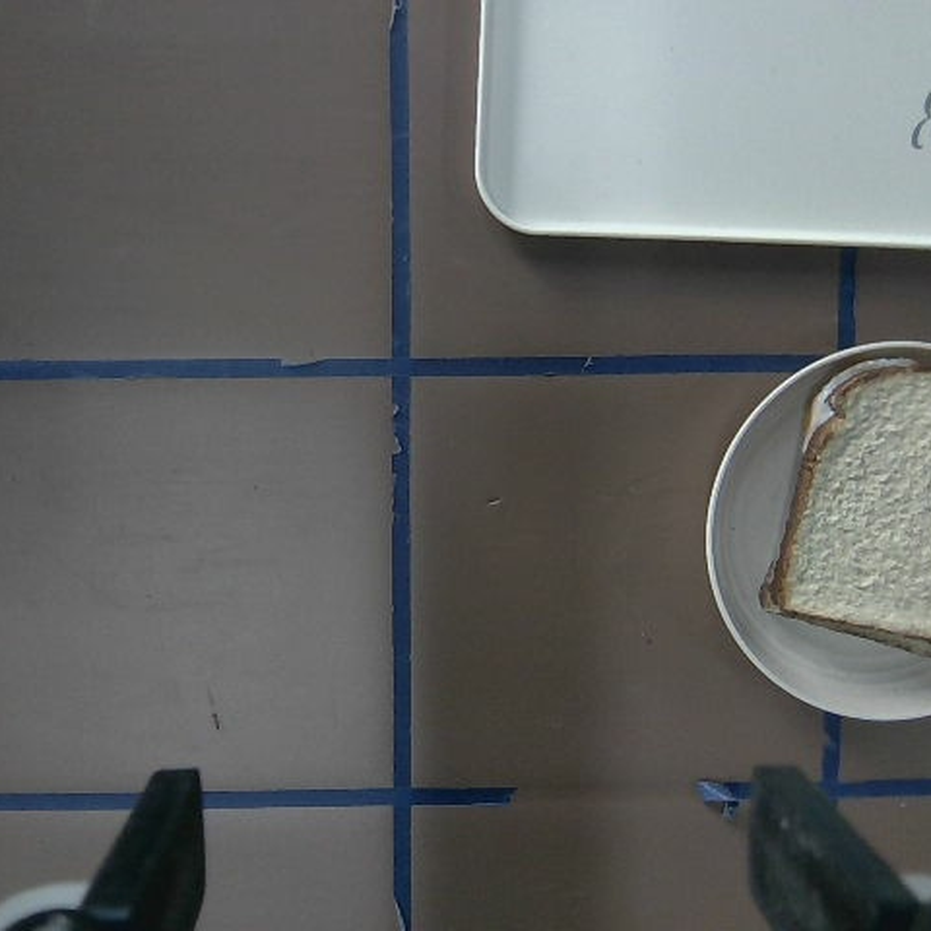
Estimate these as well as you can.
Should a centred tool travel away from or towards the left side of the frame to grab the plate seen at x=844, y=674? -> Away from
With sorted(objs, key=lambda o: -o.x), would the plate seen at x=844, y=674 appear before or after a detection at the image's centre column? -> Before
